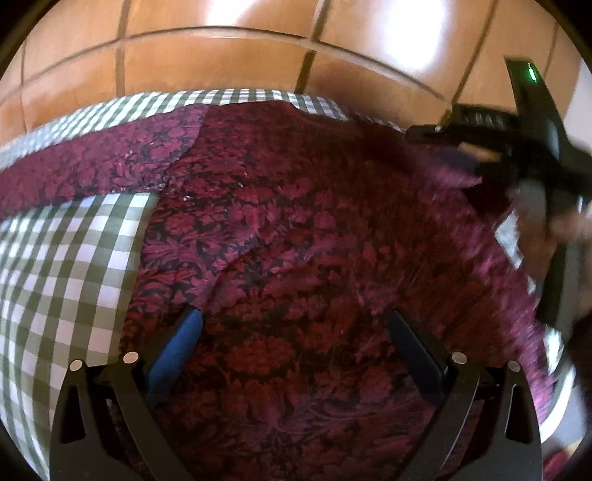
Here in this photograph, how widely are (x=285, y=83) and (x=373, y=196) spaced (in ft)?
1.157

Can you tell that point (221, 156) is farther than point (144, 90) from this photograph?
No

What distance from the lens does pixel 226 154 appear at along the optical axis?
0.184 metres

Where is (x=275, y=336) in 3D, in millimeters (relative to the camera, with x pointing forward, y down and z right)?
(105, 43, -10)

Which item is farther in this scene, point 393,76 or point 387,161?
point 393,76

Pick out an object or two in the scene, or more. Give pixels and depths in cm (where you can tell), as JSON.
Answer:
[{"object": "green-and-white checked cloth", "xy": [67, 278]}, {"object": "glossy wooden panelled board", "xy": [222, 56]}, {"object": "maroon garment", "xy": [296, 222], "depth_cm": 15.3}]

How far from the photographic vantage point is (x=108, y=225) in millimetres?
138

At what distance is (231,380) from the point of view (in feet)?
0.284

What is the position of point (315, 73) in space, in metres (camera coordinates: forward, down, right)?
(0.363, -0.356, 0.039)

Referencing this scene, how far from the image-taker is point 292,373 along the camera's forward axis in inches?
3.72

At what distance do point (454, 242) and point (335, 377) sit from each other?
17.6 cm

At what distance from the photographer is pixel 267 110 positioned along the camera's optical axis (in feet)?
0.838

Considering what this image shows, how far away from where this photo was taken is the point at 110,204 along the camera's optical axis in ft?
0.486

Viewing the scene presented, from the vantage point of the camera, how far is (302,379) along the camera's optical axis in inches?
3.69

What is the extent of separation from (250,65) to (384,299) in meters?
0.456

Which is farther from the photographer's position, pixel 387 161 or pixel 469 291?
pixel 387 161

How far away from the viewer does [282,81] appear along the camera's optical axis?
369mm

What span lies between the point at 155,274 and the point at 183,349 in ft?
0.153
